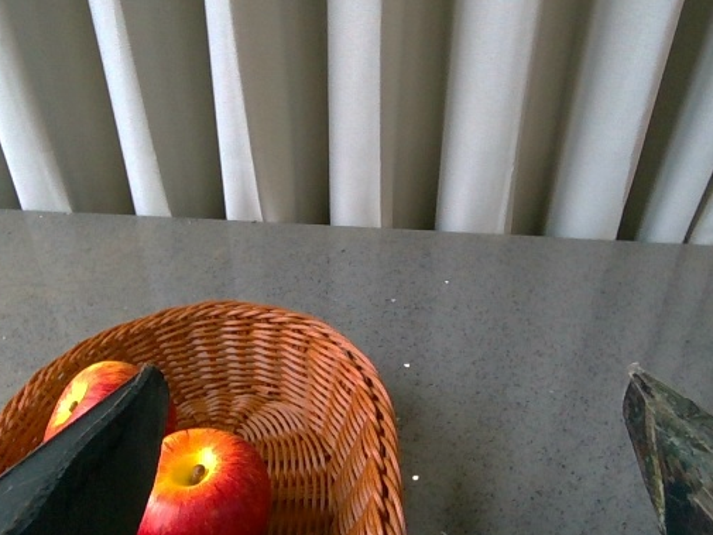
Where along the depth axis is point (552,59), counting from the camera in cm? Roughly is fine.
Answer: 59 cm
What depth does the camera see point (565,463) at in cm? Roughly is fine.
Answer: 39 cm
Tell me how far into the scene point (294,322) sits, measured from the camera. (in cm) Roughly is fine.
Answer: 40 cm
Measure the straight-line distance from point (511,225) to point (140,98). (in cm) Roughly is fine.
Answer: 45 cm
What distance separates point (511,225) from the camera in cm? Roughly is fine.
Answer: 68 cm
